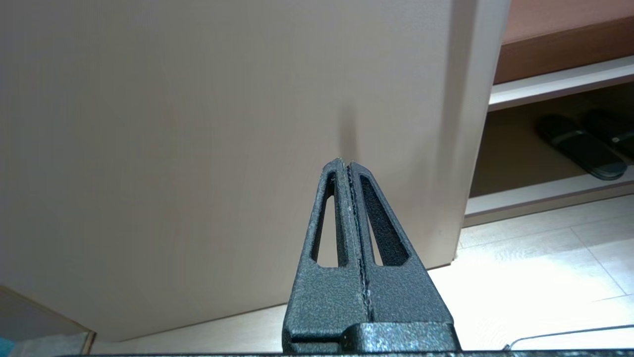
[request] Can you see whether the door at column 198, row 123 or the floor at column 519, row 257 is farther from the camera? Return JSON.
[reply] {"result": "floor"}
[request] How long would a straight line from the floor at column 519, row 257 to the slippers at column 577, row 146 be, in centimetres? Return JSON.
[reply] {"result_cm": 37.7}
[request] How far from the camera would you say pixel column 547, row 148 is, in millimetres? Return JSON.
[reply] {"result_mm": 944}
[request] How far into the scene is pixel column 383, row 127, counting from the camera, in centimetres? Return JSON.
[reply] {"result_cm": 49.4}
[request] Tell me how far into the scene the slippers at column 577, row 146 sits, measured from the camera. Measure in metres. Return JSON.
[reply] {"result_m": 0.894}
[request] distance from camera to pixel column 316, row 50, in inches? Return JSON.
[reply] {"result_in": 15.7}
